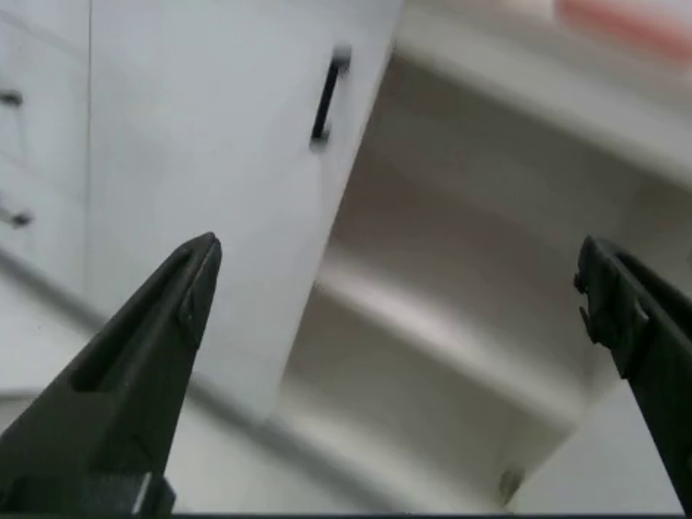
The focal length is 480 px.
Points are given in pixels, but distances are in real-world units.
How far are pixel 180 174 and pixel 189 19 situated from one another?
0.20 m

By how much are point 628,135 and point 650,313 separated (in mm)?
343

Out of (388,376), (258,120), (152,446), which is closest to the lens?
(152,446)

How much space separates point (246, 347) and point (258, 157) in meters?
0.31

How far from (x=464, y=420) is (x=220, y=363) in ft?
1.35

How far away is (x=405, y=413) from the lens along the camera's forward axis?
29.62 inches

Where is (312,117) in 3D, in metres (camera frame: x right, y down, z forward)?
(-0.037, -0.153, 0.514)

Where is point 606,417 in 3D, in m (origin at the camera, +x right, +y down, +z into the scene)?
(0.278, 0.170, 0.494)

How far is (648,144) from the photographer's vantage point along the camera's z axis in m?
0.36

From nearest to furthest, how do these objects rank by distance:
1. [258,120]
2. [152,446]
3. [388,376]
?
[152,446]
[258,120]
[388,376]

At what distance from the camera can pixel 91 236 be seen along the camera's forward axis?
827mm

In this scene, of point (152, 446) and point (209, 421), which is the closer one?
point (152, 446)

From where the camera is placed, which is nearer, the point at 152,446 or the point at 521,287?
the point at 152,446

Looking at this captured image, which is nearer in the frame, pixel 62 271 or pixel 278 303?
pixel 278 303

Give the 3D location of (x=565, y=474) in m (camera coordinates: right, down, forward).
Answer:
(0.250, 0.246, 0.529)

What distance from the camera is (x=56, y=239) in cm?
88.0

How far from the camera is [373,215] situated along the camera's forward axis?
2.243 ft

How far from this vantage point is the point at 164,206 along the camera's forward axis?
0.70 meters

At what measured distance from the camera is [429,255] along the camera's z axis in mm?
644

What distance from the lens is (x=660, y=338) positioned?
0.09m

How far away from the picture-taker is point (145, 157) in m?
0.67

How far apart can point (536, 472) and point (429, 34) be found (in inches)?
20.98

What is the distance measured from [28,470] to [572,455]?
1.923ft
